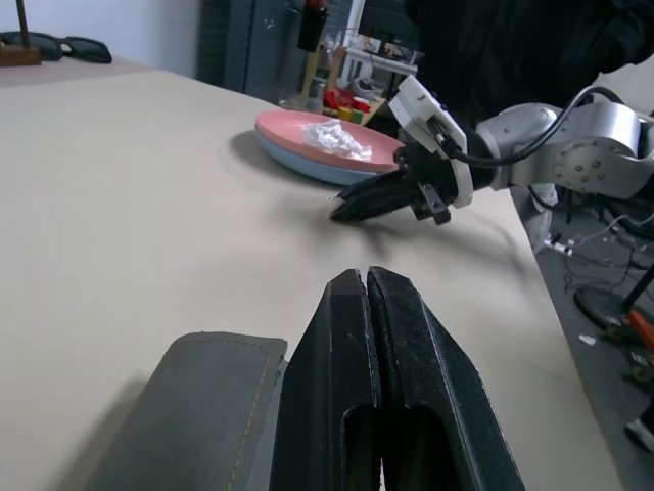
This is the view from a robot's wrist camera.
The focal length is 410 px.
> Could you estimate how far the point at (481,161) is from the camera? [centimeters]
Approximately 29.6 centimeters
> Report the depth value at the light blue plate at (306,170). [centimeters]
Approximately 41.6 centimeters
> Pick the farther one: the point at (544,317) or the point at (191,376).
The point at (544,317)
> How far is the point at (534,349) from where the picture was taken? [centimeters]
Approximately 27.3 centimeters
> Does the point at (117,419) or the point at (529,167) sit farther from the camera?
The point at (529,167)
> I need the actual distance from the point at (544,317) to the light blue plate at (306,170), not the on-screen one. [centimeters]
Approximately 25.5 centimeters
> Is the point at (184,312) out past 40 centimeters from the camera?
No
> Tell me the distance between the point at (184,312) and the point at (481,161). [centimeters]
Approximately 22.8 centimeters
